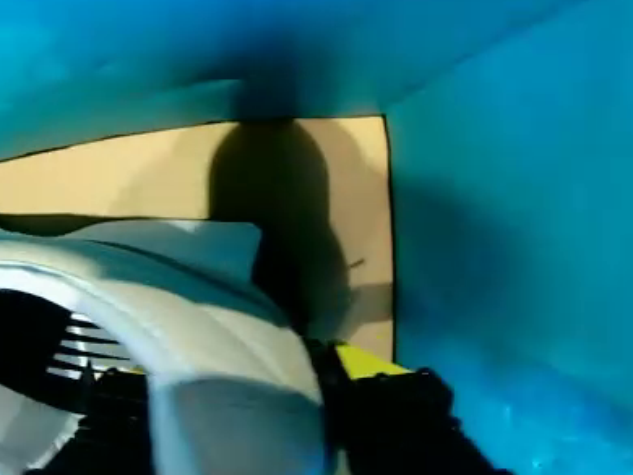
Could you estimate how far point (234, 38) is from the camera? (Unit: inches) 2.6
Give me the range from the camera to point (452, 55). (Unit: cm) 8.4
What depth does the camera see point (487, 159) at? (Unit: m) 0.090
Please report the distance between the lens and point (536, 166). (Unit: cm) 7.2
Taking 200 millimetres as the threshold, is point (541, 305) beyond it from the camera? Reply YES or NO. NO
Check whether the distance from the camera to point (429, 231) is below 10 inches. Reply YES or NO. YES
